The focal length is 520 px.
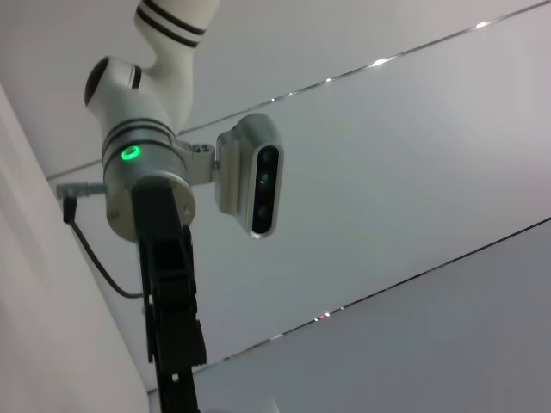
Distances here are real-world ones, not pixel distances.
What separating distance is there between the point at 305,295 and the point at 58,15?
0.582 m

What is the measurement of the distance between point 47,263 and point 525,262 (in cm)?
76.9

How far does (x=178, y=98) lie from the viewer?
450 millimetres

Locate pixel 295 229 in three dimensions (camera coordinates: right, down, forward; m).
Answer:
(0.025, 0.037, 0.887)

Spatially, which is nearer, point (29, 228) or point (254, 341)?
point (29, 228)

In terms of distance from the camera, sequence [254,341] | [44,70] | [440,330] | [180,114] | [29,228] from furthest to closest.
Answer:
[254,341], [440,330], [44,70], [29,228], [180,114]

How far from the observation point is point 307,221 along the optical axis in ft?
2.917

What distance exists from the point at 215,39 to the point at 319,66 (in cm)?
16.8

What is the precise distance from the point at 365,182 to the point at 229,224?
0.803 ft

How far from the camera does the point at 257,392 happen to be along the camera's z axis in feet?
2.677

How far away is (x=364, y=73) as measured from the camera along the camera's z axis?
0.849 meters

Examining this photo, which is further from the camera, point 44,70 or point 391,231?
point 391,231

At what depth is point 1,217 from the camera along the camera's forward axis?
51.0cm

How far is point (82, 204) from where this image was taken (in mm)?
792

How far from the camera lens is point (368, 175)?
0.896 m

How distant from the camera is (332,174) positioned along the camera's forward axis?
879mm

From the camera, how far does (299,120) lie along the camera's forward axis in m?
0.840

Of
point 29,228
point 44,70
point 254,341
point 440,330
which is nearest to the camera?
point 29,228

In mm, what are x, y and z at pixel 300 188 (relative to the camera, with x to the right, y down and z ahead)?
(32, -33, 870)

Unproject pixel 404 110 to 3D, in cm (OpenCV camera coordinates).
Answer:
(20.8, -16.4, 88.3)

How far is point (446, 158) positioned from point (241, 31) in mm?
419

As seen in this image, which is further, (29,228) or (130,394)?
(130,394)

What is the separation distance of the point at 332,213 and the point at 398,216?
124 millimetres
